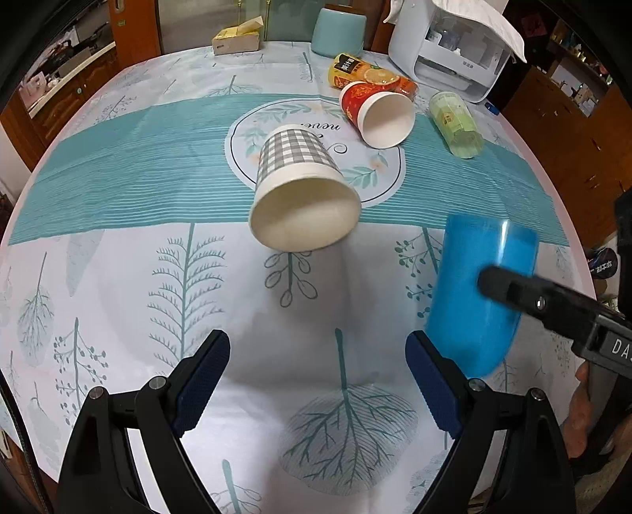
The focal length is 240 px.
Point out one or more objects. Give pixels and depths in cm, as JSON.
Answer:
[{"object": "leaf-print tablecloth", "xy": [189, 285], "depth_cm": 16.1}]

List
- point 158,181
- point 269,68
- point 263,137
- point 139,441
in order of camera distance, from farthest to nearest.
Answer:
point 269,68 > point 263,137 > point 158,181 > point 139,441

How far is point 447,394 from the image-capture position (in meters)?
0.07

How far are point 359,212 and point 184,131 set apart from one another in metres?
0.23

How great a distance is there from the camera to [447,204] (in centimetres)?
23.3

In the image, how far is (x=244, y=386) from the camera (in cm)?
14.1

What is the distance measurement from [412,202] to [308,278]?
13.4 centimetres

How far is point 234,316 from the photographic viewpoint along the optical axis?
0.520 ft

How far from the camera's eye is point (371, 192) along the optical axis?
220 mm

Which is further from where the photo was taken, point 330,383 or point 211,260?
point 211,260

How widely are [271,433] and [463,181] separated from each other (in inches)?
13.19

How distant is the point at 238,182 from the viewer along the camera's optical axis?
204mm

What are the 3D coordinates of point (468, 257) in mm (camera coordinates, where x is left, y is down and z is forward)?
(-87, -6, 117)

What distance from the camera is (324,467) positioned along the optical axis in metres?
0.12

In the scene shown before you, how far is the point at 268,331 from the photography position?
0.519ft

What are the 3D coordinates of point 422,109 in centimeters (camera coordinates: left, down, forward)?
(-18.5, -27.2, 32.3)

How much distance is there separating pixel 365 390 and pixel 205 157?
25.3 centimetres

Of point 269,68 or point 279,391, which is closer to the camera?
point 279,391
